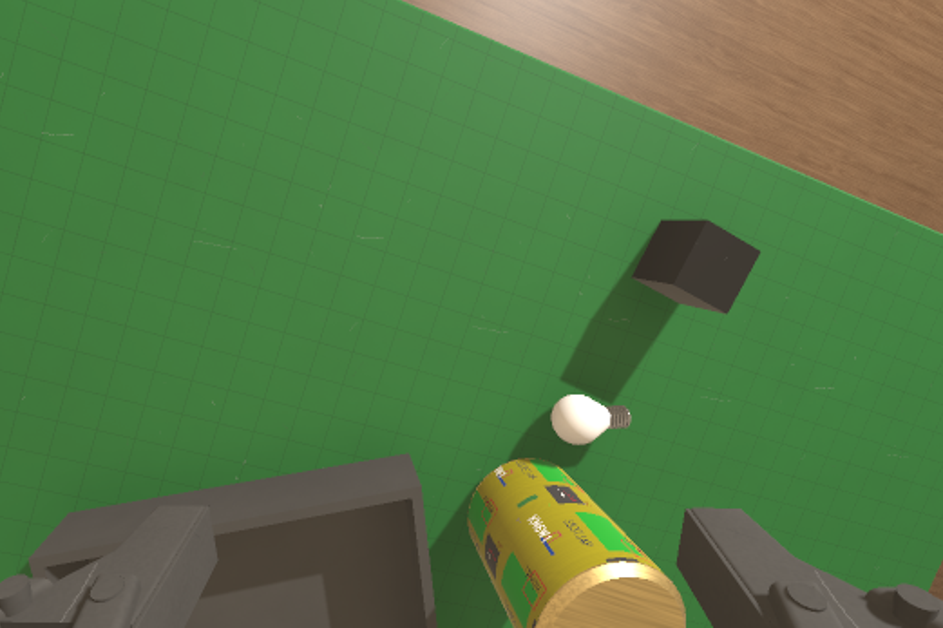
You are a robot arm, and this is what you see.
Judging by the wrist camera, the tool tip reaches alignment with the can near (563,554) by moving down.
From the fingertips, the distance to the spot at (534,580) comes to 168 millimeters.
Using the gripper's own axes, the move from the fingertips to the cube near (695,265) is 145 millimeters to the right, 8 millimeters up and 200 millimeters forward.
